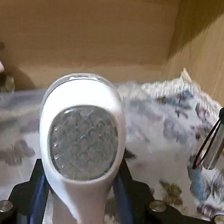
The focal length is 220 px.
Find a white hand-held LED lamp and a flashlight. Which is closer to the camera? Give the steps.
White hand-held LED lamp: at (81, 129), depth: about 9.6 cm
Flashlight: at (222, 129), depth: about 18.1 cm
Depths: 9.6 < 18.1
Closer to the camera: white hand-held LED lamp
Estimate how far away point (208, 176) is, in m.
0.301
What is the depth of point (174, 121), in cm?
41.6
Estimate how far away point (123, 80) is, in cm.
55.6
